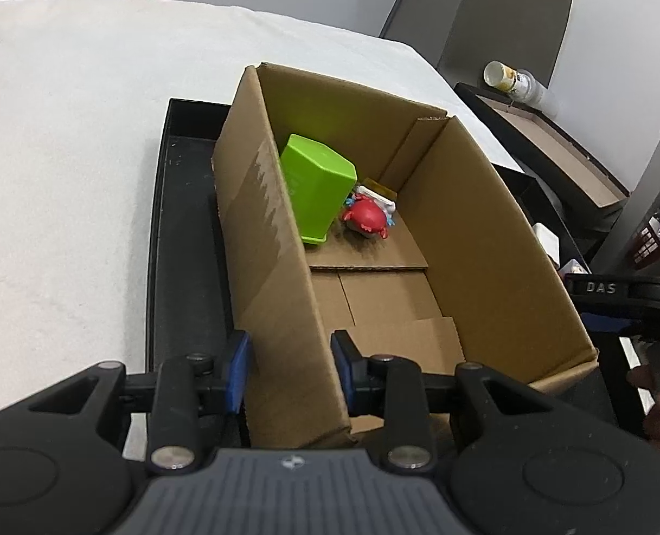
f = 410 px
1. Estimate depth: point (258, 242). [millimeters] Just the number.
165
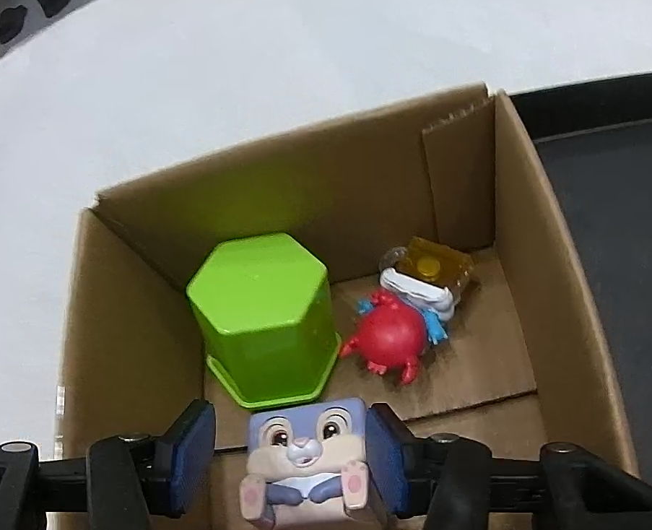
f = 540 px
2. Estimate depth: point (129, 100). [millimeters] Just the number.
419
